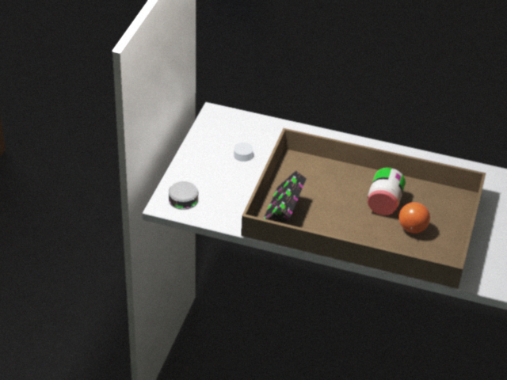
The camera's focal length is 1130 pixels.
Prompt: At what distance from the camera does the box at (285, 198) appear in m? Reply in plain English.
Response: 3.05 m from the camera.

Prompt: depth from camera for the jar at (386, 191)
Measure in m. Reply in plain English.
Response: Maybe 3.10 m.

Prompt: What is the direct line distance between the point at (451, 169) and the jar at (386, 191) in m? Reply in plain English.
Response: Somewhere around 0.24 m.

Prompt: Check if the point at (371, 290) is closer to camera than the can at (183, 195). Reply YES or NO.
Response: NO

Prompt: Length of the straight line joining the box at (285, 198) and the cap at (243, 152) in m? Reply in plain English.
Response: It's about 0.30 m.

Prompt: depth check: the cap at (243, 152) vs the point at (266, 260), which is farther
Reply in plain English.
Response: The point at (266, 260), it's more distant.

